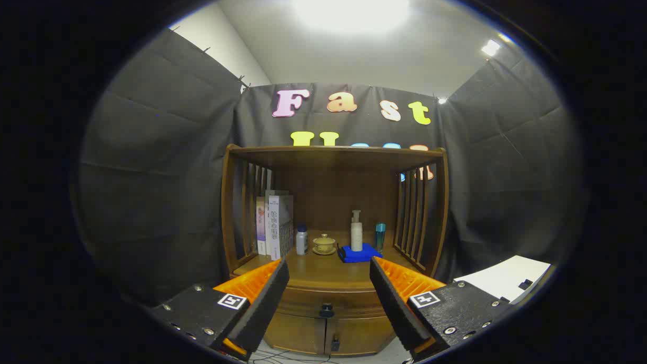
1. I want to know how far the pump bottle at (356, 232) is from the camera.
I'd say 22.9 inches.
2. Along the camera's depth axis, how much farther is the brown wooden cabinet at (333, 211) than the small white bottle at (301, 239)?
Estimated 5.5 inches.
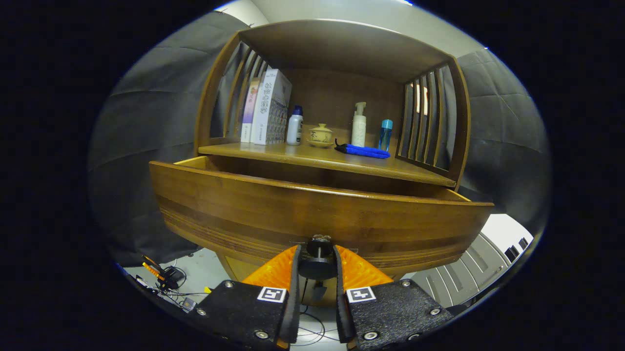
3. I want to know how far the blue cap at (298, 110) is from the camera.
I'd say 16.7 inches.
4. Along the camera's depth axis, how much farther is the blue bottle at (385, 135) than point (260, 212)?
Estimated 12.1 inches.
